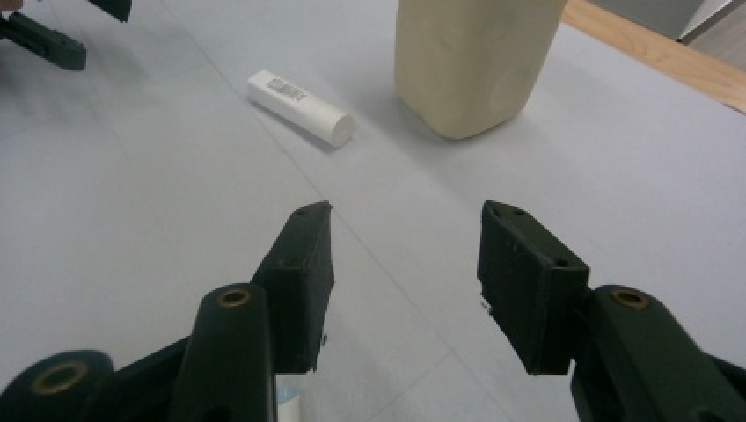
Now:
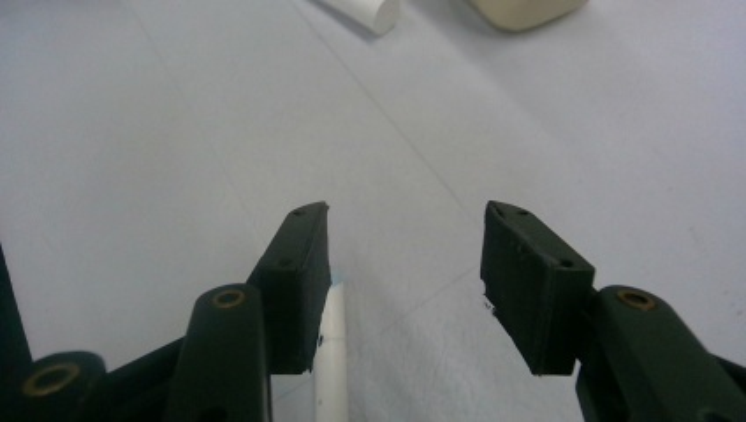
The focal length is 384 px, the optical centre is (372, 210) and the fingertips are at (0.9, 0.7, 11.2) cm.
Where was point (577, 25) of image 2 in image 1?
[514, 131]
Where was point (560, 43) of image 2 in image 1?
[500, 147]
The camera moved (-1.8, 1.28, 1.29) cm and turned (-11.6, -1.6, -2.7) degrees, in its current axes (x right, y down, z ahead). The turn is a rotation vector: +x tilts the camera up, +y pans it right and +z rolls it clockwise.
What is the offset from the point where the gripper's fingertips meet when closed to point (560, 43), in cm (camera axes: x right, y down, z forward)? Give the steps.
Same point in image 1: (500, 147)
Lens distortion: small
Without the rotation = (500, 147) rotated by (11.6, 1.6, 2.7) degrees = (524, 69)
Shift in x = 524 − 560 = -36 px
Pixels from centre = 524 − 372 = 152 px
Depth = (focal length × move right − pixels from centre × move ahead) ÷ shift = (384 × (-1.8) − 152 × 1.29) ÷ (-36) = (-691.2 − 196.08) ÷ (-36) = -887.28 ÷ (-36) = 24.6 cm
Right of the camera ≈ 12.2 cm
Down from the camera ≈ -10.8 cm
Offset = (right, down, depth) − fingertips = (12.2, -10.8, 24.6) − (0.9, 0.7, 11.2) = (11.3, -11.5, 13.4) cm
Between the fingers? no
